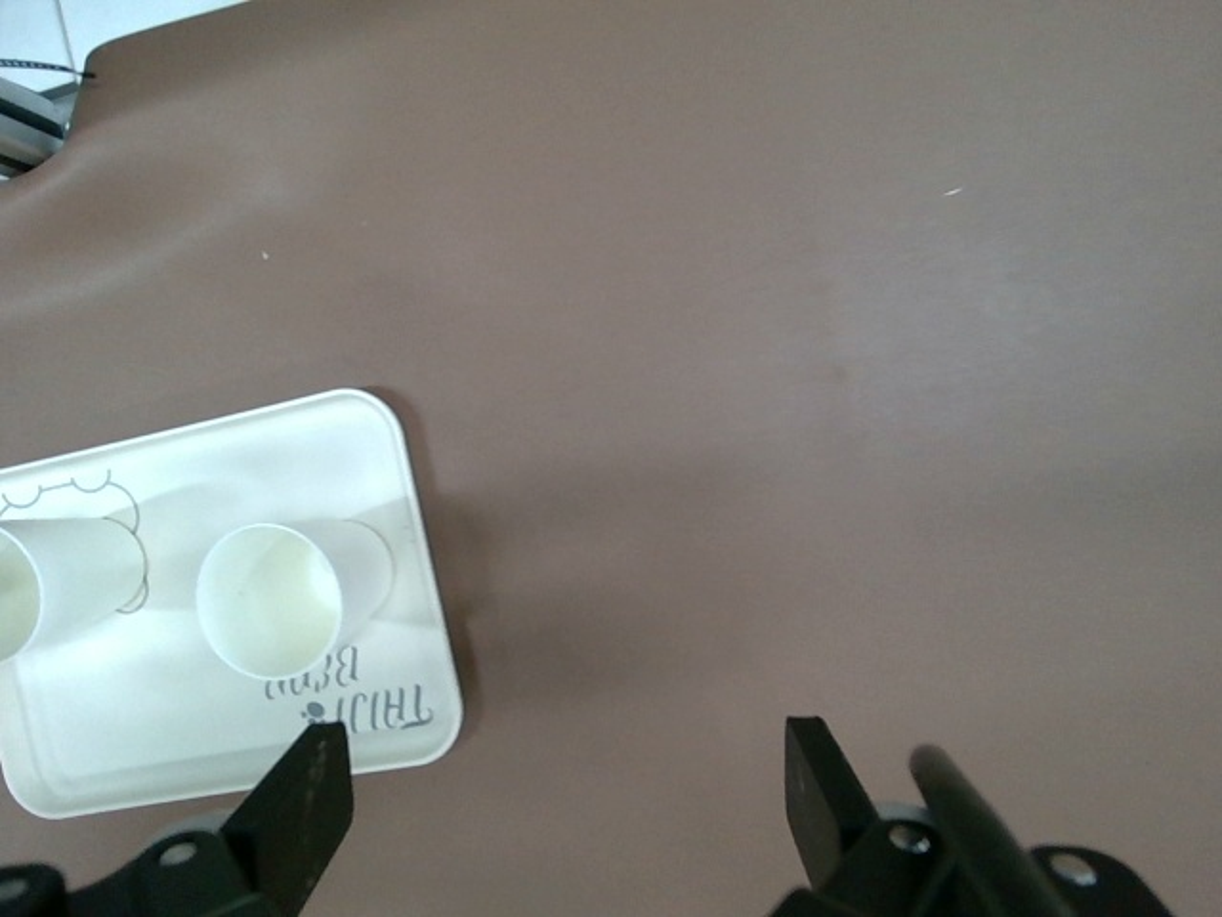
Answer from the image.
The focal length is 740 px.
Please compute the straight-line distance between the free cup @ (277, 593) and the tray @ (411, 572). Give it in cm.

around 7.2 centimetres

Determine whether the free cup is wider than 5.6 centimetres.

yes

